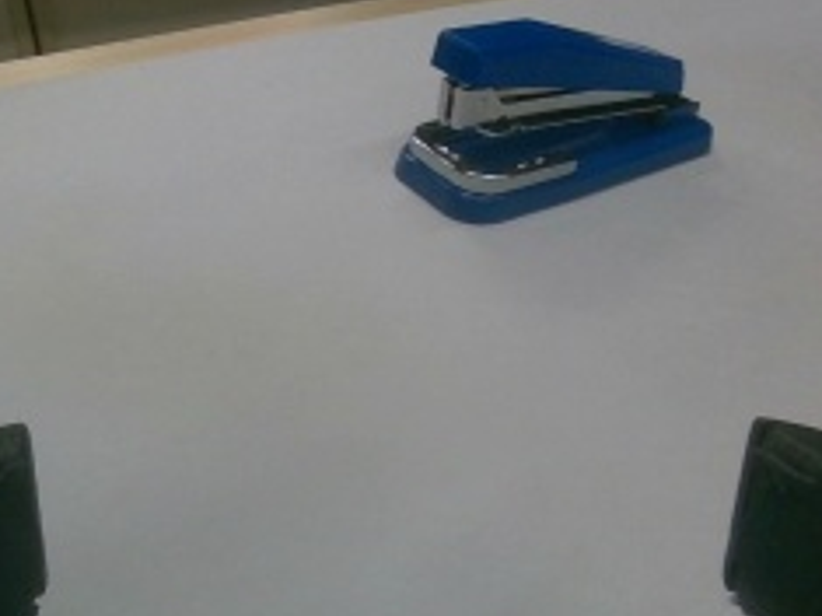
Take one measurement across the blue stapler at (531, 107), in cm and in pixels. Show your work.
Actual size ≈ 11.6 cm
Endpoints: (407, 145), (681, 63)
Size in pixels = √((681 - 407)² + (145 - 63)²) = 286 px
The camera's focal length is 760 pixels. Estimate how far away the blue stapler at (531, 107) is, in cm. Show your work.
Depth = focal length · actual size / size in pixels = 760 · 11.6 / 286 = 30.8 cm
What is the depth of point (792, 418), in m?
0.205
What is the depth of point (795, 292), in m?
0.249
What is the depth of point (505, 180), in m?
0.272
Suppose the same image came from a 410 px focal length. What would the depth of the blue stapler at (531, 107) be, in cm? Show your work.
Depth = focal length · actual size / size in pixels = 410 · 11.6 / 286 = 16.6 cm
